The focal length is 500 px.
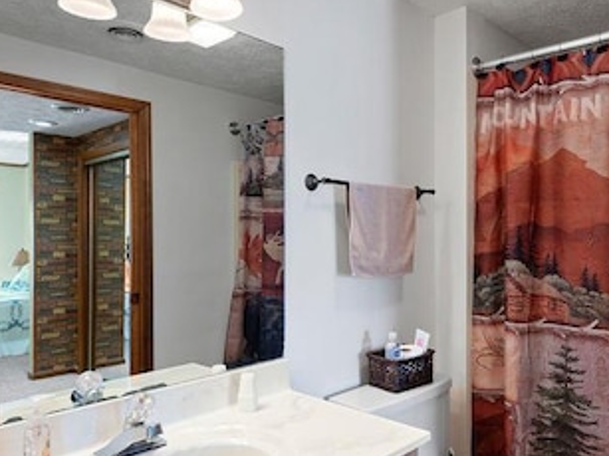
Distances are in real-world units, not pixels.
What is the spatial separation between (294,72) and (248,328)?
0.85 metres

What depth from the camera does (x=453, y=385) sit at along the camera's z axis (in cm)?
216

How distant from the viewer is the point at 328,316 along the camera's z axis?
181 centimetres

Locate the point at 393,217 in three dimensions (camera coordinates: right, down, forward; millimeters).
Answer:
(363, -43, 1957)

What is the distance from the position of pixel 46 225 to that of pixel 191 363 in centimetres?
53

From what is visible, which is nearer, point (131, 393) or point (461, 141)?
point (131, 393)

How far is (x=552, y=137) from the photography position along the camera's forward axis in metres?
1.92

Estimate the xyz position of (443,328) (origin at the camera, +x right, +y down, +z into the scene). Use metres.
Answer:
(0.63, 0.45, 2.19)

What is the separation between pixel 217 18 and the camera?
4.66ft

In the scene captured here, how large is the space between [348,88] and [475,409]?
1436mm

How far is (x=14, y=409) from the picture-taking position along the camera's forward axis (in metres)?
1.19

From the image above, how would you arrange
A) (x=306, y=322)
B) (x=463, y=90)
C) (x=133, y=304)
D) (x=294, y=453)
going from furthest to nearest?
(x=463, y=90) > (x=306, y=322) > (x=133, y=304) > (x=294, y=453)

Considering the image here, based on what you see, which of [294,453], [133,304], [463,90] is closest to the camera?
[294,453]

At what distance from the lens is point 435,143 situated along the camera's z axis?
7.38 ft

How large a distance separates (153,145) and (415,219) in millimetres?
1114

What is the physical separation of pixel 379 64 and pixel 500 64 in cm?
54

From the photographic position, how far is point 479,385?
6.83ft

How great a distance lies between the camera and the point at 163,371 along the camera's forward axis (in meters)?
1.43

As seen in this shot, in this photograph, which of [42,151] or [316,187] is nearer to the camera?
[42,151]

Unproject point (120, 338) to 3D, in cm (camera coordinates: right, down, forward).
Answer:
(-47, 29, 137)

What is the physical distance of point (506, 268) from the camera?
2001mm

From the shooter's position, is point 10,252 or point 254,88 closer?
point 10,252

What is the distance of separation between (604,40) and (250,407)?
1.79 meters
